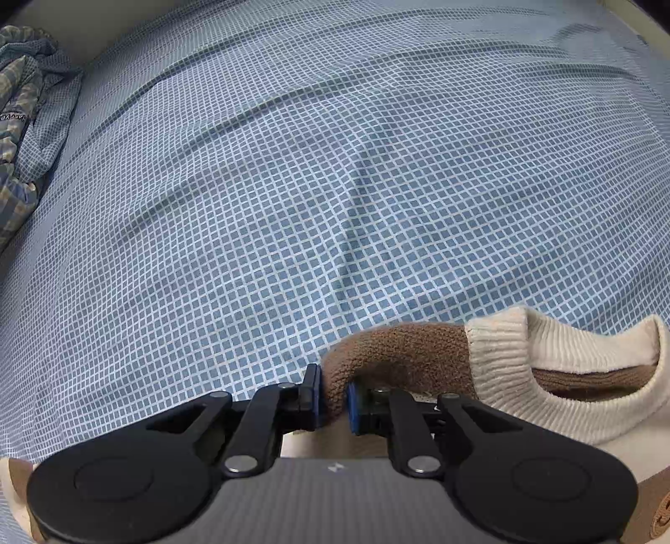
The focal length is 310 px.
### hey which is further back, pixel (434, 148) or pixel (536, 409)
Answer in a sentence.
It's pixel (434, 148).

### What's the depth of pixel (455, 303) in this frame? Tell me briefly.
Maybe 0.177 m.

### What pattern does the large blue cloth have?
A white grid check

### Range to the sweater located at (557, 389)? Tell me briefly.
Estimated at 0.139 m.

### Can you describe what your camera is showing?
Your black gripper is at the brown part of a brown and cream knit top lying on a blue and white checked cloth, with some plaid fabric at the upper left.

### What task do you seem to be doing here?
Handling or folding a garment

